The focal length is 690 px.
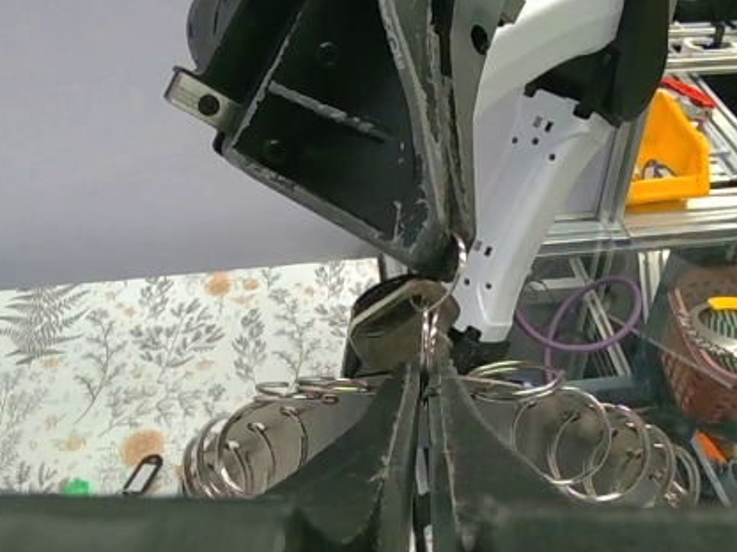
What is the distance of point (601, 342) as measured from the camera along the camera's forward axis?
0.741m

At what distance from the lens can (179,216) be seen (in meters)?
0.851

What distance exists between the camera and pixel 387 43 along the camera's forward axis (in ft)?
0.604

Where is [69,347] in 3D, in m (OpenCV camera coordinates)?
(-0.319, 0.077, 0.766)

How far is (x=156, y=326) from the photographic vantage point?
2.566ft

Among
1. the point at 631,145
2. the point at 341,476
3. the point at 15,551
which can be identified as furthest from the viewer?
the point at 631,145

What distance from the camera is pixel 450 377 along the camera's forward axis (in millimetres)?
131

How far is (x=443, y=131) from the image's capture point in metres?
0.158

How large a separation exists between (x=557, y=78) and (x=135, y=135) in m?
0.485

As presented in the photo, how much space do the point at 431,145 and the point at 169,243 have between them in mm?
767

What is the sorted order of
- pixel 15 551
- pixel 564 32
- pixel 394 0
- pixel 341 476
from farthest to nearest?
pixel 564 32, pixel 394 0, pixel 341 476, pixel 15 551

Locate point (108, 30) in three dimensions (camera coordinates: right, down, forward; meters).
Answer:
(-0.253, -0.240, 0.700)

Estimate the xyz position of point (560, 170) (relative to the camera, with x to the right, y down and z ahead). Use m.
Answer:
(0.144, -0.079, 0.506)

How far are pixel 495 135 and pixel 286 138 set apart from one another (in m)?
0.652

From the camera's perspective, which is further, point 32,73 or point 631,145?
point 631,145

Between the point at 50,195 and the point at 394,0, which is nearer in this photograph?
the point at 394,0

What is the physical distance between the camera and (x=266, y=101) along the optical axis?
19.0 centimetres

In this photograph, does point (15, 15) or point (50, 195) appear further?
point (50, 195)

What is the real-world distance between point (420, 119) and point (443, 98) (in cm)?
1.5

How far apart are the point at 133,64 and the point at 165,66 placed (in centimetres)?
3.1

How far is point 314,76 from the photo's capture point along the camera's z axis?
19.2 cm

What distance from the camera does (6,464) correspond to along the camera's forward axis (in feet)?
2.165

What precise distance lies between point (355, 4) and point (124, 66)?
600 millimetres
